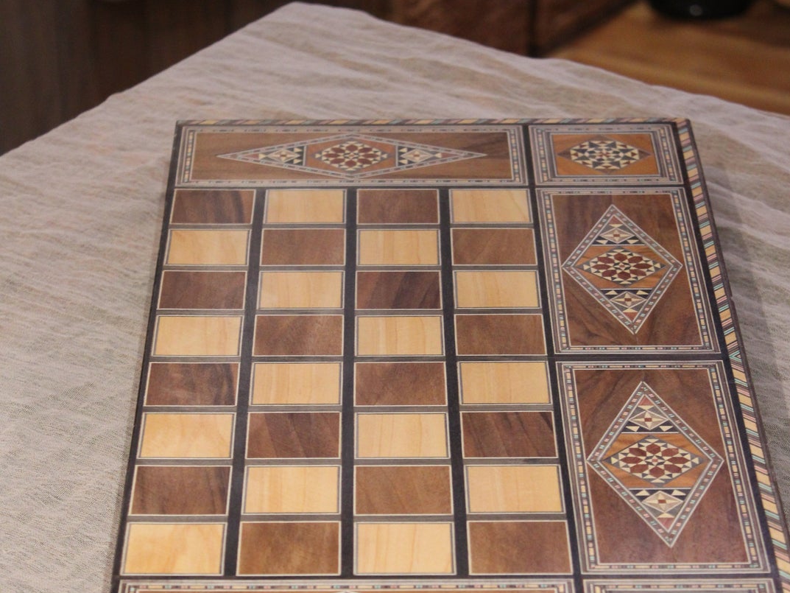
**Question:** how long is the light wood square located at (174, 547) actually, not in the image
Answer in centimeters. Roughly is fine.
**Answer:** close to 4 cm

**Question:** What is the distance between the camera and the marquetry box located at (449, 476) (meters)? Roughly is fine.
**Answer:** Looks like 0.88 m.

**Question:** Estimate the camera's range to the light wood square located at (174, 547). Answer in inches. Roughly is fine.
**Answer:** Roughly 33 in.

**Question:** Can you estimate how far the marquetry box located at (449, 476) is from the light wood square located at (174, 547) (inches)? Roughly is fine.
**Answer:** Roughly 4 in in a straight line.

